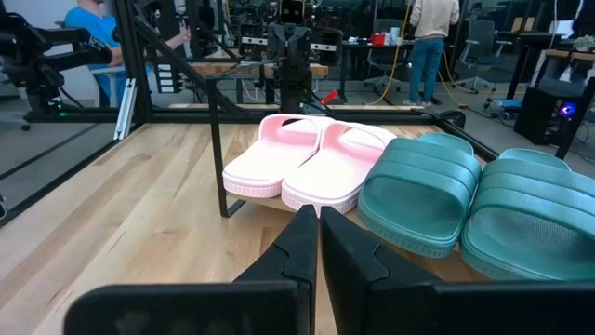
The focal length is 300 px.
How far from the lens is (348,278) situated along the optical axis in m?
0.07

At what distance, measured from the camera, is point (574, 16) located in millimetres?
3048

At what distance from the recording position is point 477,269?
0.26 metres

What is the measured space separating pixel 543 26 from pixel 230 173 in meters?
4.30

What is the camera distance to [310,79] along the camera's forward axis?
0.71 metres

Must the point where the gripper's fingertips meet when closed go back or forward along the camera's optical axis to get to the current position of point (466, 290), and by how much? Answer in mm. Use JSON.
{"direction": "back", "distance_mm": 73}

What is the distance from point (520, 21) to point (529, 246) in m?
4.25

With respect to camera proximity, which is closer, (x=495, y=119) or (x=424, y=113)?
(x=424, y=113)

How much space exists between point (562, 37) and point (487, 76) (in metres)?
1.41

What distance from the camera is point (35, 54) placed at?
1.853 ft

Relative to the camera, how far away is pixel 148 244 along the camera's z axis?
34.5cm

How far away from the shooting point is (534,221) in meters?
0.26

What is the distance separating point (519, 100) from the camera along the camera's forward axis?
11.490 ft

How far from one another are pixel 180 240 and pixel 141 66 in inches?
20.00

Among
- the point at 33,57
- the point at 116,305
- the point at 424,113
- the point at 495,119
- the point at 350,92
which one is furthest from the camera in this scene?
the point at 350,92

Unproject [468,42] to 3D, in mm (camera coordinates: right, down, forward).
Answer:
(2546, -1822, 4445)

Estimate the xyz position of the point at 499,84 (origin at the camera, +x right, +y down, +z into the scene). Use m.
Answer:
(3.039, -1.215, 4.481)

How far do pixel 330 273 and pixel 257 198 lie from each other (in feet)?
0.85

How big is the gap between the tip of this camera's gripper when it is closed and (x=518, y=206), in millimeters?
227

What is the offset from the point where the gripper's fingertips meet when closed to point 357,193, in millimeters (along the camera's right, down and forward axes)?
(55, 10, 215)

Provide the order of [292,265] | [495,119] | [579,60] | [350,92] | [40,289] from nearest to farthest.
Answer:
[292,265] → [40,289] → [579,60] → [495,119] → [350,92]

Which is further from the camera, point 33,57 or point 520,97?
point 520,97

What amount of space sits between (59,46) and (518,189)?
45.18 inches

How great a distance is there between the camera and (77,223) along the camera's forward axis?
376 mm

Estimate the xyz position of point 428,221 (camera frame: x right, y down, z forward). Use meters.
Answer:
(0.117, 0.049, 0.268)

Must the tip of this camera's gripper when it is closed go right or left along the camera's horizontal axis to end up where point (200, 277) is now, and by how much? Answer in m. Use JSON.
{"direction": "left", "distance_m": 0.106}

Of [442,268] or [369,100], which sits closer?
[442,268]
